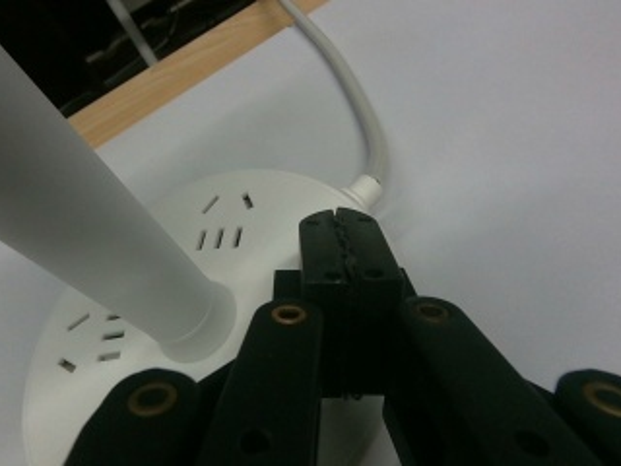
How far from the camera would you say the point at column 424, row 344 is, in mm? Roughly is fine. The point at column 424, row 344 sits about 66 mm away.
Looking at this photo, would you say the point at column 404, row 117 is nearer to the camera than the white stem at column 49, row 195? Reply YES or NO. NO.
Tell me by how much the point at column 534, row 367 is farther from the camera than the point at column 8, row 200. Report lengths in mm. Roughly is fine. 52 mm more distance.
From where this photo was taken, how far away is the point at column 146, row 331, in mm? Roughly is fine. The camera is 100 mm from the point at column 146, row 331.
